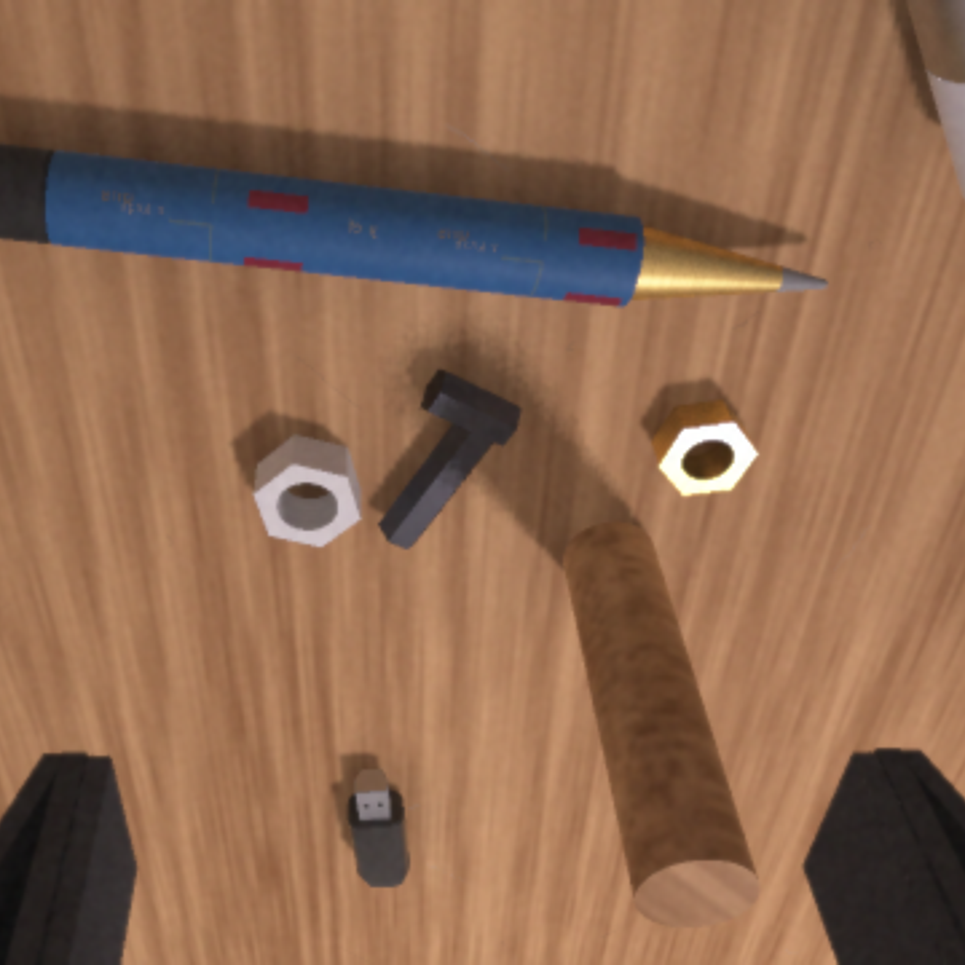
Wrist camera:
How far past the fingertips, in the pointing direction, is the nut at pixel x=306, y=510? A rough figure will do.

5 in

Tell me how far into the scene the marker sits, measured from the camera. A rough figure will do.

7 in

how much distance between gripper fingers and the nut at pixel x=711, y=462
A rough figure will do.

6 in

